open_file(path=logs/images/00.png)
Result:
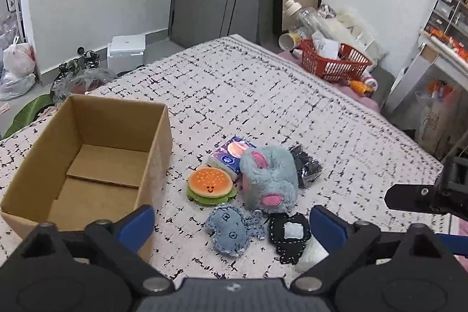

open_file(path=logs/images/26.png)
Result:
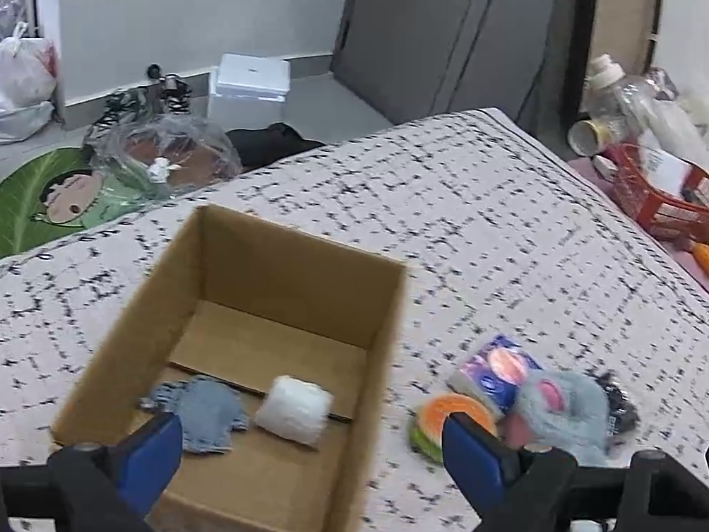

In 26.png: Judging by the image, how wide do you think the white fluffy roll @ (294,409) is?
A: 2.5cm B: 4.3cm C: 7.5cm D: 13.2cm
B

